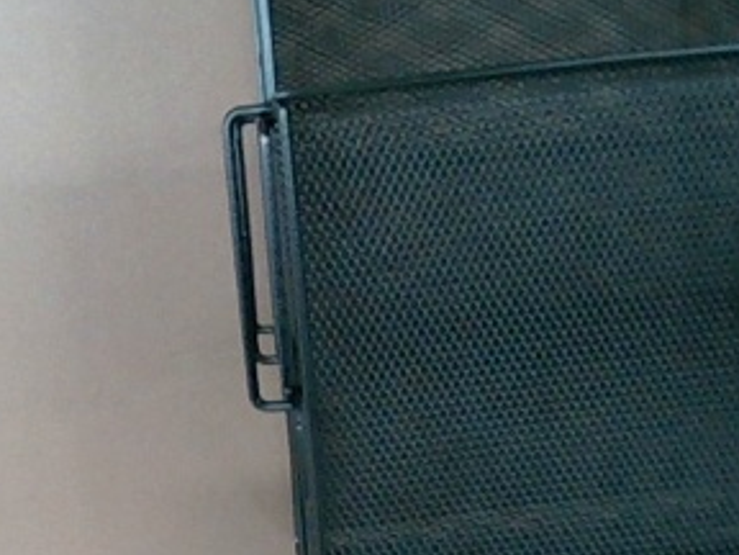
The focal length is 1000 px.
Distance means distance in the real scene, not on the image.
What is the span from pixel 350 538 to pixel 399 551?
0.022 m

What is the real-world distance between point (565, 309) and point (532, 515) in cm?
9.4

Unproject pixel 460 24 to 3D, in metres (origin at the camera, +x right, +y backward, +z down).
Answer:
(0.036, -0.425, -0.103)

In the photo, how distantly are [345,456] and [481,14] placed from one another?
19.4 cm

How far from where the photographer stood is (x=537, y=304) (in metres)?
0.441

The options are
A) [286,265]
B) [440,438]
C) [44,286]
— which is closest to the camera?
[286,265]

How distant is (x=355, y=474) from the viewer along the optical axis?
43.6 centimetres

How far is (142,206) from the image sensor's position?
415mm

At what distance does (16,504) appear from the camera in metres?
0.422

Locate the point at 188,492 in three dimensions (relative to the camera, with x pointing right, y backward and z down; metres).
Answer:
(-0.081, -0.434, 0.096)

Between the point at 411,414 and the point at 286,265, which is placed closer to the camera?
the point at 286,265

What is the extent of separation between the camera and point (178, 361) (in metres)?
0.426

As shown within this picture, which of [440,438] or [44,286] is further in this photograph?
[440,438]

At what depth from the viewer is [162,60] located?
409 mm

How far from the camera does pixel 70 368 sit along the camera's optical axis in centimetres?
41.8

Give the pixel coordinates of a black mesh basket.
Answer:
(540,312)

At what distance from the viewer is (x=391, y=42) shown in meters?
0.422

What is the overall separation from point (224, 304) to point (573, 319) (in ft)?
0.498
